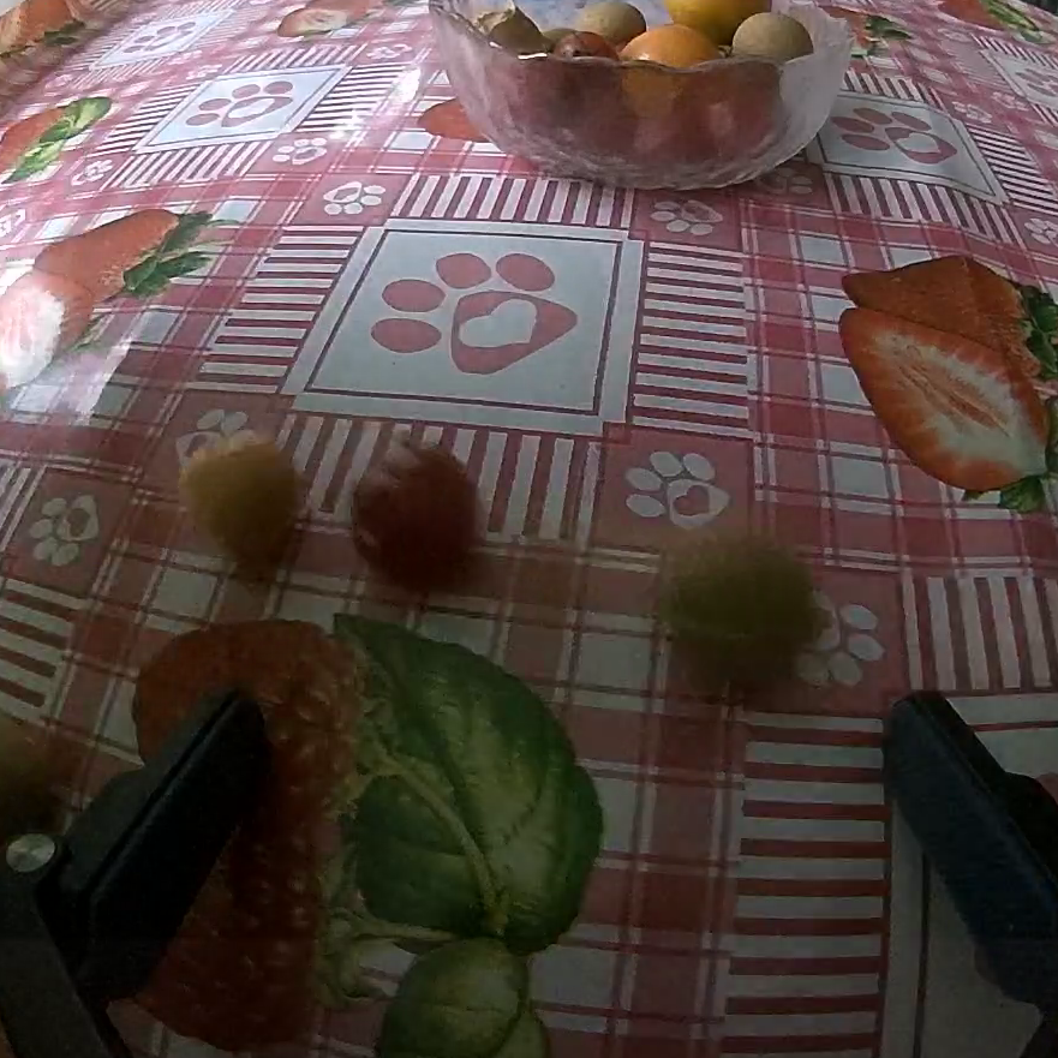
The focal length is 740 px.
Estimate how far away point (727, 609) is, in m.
0.126
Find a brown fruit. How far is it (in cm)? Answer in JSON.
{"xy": [413, 509], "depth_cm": 12.6}
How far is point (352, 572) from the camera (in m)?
0.131
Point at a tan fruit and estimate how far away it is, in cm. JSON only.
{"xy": [779, 37], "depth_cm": 19.2}
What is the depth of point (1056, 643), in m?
0.120
